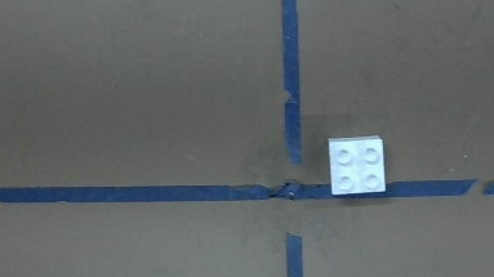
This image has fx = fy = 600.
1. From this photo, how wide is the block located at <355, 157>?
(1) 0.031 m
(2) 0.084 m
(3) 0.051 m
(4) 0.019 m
(1)
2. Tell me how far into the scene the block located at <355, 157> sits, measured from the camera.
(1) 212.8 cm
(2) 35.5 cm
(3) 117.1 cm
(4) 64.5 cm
(2)
